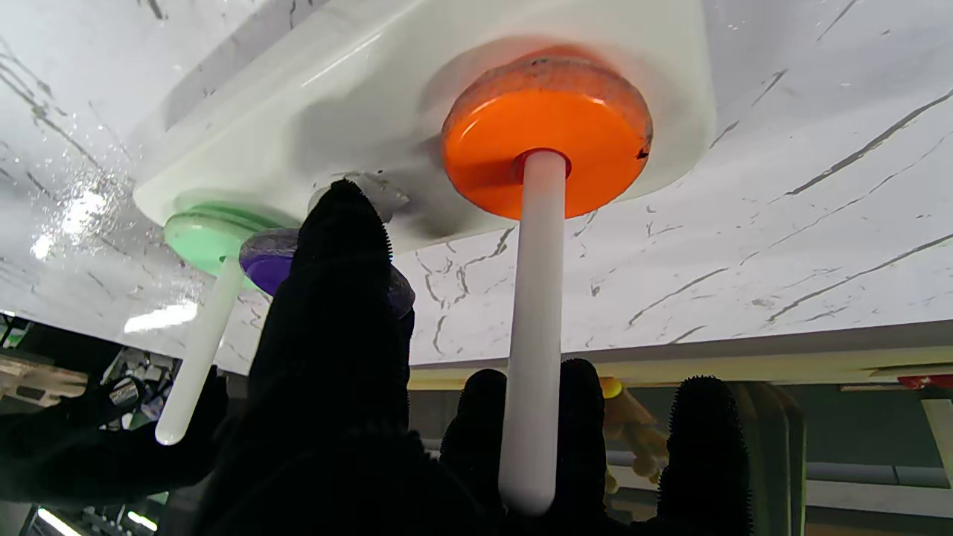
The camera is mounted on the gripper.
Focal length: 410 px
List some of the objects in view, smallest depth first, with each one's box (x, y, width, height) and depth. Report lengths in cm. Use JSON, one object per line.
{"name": "orange toy lollipop", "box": [442, 55, 210, 460], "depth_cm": 9.6}
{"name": "white plastic tray", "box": [134, 0, 581, 253], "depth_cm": 10.2}

